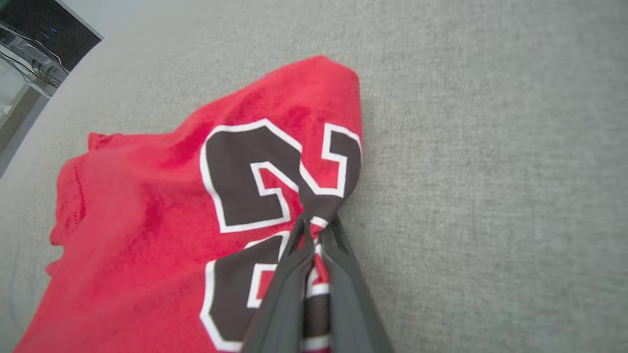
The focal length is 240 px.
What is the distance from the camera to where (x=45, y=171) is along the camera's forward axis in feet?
0.843

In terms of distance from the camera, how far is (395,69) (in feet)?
0.429

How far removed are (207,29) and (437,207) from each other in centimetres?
26.8

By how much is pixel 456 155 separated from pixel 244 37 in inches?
7.57

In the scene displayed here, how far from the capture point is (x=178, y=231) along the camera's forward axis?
0.416 feet

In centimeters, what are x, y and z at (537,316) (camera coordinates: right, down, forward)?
(7.4, 4.7, 7.6)

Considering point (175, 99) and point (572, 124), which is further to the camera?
point (175, 99)

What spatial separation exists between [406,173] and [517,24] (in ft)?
0.322

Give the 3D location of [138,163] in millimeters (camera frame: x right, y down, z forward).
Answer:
(-109, -8, 150)

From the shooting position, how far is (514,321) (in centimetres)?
7.8

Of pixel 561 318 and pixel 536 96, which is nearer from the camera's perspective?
pixel 561 318

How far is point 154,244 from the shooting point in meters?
0.129

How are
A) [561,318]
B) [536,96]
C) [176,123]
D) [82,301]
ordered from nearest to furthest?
[561,318] → [536,96] → [82,301] → [176,123]

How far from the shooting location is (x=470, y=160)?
0.100m

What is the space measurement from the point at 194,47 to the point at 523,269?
29.1cm

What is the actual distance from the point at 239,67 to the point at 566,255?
0.689 feet

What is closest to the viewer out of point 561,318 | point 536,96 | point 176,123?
point 561,318

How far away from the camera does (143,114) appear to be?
21.3 centimetres

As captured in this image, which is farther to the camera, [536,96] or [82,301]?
[82,301]

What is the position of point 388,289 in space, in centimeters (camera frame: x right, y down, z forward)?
(3.0, 4.4, 9.4)

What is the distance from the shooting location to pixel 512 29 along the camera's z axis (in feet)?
0.382

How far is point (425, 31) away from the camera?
13.5 centimetres

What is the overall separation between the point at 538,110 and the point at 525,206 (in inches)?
1.67
